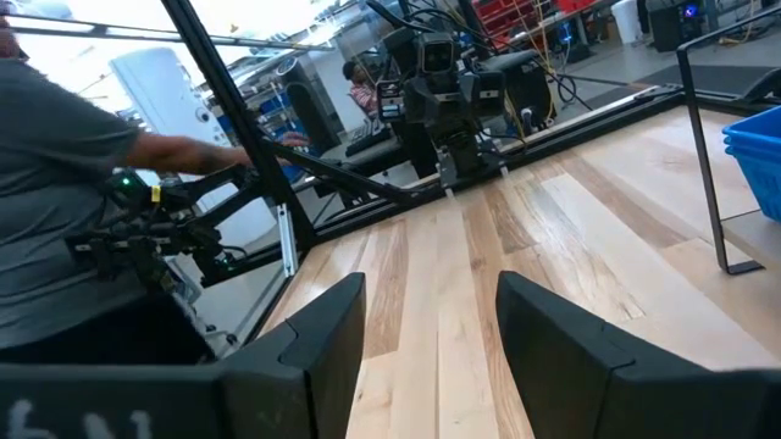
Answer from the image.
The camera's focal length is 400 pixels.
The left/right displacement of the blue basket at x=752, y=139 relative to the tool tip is 8 inches to the right.
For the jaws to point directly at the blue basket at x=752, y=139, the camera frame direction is up.
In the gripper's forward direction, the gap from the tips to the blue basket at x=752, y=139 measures 6 inches.
